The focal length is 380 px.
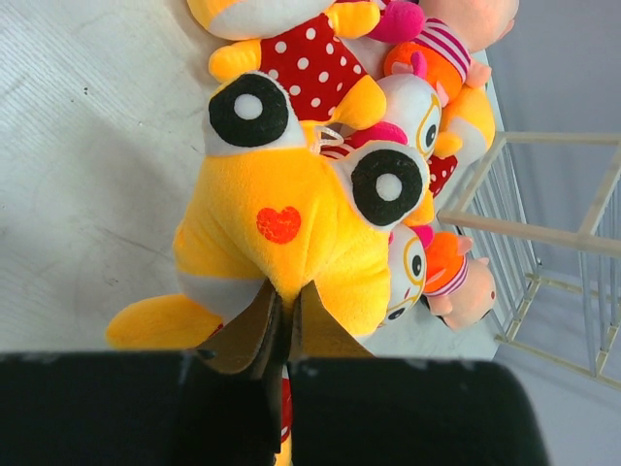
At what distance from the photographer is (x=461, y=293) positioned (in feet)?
1.721

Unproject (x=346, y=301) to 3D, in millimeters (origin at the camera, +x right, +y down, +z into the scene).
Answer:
(15, 25, 151)

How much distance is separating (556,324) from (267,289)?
3.375 ft

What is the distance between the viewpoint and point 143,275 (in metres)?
0.302

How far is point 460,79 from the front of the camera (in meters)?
0.407

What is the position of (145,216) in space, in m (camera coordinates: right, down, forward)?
(-0.126, -0.016, 0.293)

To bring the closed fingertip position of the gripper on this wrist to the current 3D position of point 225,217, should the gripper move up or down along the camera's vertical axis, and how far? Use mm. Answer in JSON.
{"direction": "up", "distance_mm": 24}

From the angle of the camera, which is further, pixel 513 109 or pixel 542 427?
pixel 542 427

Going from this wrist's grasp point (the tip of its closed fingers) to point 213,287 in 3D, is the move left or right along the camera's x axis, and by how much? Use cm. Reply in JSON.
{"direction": "left", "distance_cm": 3.2}

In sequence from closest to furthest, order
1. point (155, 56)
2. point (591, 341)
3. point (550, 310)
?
point (155, 56), point (591, 341), point (550, 310)

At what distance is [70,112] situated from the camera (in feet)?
0.811

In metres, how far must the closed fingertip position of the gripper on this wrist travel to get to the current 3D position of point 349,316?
0.026

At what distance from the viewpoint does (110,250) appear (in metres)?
0.282

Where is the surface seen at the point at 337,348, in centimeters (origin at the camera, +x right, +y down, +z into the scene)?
(0.6, 2.3, 7.8)

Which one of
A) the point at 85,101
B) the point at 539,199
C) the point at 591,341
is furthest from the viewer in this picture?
the point at 539,199

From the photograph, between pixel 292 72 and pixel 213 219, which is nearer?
pixel 213 219

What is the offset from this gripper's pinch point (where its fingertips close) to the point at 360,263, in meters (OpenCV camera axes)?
(0.025, -0.007, 0.001)

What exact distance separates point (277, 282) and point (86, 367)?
0.093 m

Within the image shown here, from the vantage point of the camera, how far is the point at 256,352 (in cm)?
7.4

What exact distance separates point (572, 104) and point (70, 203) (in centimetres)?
70.0

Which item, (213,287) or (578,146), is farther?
(578,146)

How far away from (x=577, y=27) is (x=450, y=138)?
0.304 meters

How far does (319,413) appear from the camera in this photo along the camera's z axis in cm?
3.0

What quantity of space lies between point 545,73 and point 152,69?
0.589m

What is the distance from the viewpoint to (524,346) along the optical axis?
2.736 feet

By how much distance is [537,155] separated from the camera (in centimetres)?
71.8

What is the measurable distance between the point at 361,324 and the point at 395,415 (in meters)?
0.128
